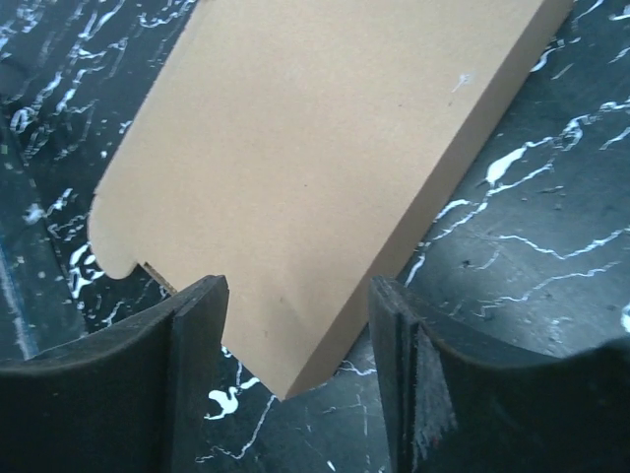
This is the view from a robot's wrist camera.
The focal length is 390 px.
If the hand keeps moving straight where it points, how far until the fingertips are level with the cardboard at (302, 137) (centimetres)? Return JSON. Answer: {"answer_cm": 9.1}
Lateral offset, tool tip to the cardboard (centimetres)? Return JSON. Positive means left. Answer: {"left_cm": -0.3}
